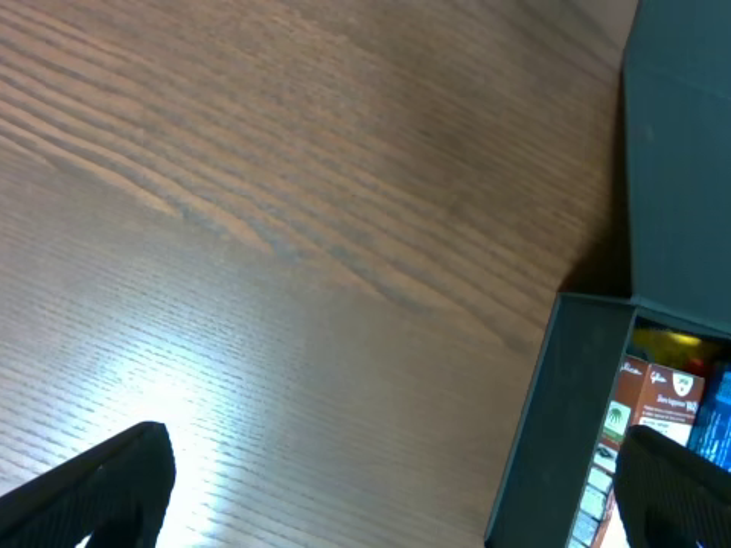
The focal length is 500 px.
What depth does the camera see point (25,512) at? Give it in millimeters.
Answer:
Roughly 63 millimeters.
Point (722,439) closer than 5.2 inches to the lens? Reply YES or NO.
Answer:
NO
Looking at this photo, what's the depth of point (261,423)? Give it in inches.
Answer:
Somewhere near 12.4 inches.
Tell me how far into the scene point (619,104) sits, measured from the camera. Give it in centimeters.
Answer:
Maybe 32.8 centimeters.
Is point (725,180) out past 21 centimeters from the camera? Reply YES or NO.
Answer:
YES
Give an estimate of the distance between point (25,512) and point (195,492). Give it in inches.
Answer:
11.1 inches
